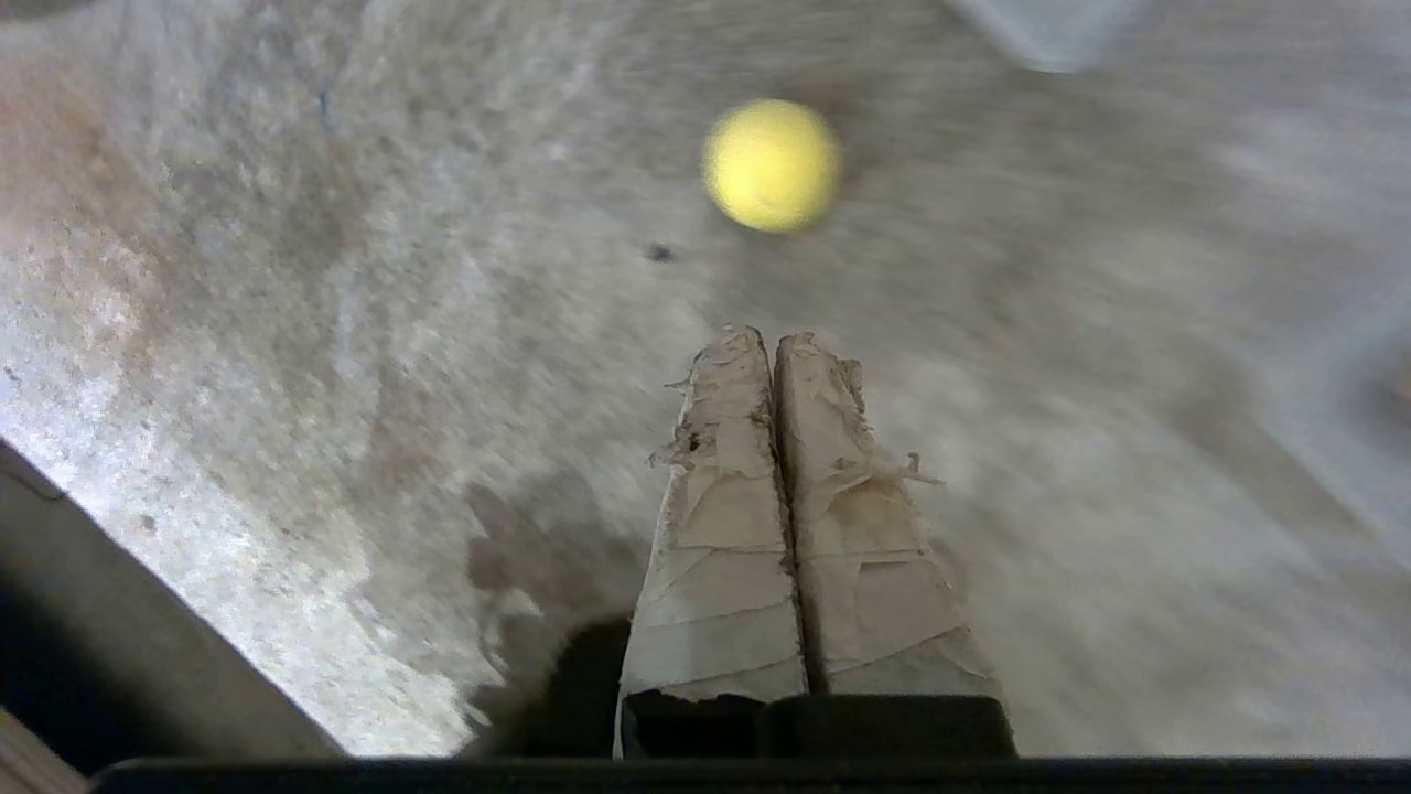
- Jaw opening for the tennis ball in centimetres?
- 7.0 cm.
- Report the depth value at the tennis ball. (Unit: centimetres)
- 35.1 cm.
